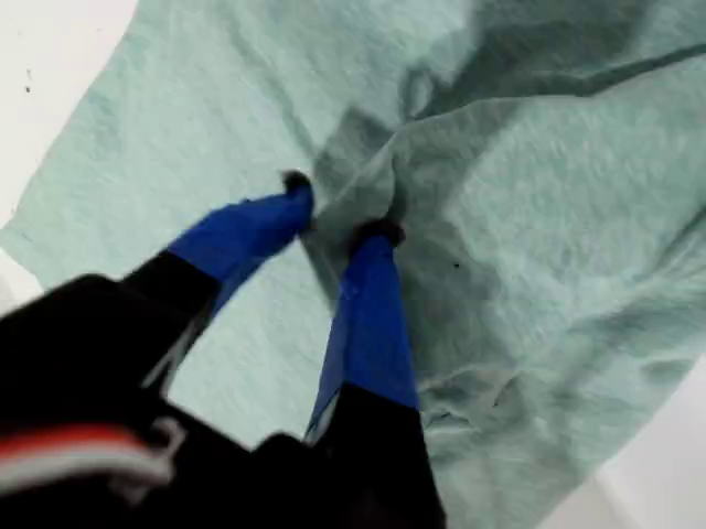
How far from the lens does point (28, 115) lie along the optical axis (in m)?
0.263

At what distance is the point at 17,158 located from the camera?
0.277 metres

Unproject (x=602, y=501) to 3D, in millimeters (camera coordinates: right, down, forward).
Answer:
(86, 81, 186)

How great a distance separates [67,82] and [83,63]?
1.4 cm

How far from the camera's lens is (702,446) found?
165mm

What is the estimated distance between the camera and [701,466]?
0.167 metres

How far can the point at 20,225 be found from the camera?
293 mm

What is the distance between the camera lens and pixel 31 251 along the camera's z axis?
0.296m

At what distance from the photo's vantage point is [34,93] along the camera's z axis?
0.256 m

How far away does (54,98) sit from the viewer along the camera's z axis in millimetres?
251

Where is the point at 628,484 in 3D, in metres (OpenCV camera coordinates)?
(0.092, 0.073, 0.180)

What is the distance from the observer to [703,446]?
0.165 metres

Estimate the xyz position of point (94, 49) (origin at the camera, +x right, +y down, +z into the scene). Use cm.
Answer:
(-10.8, -9.1, 23.1)
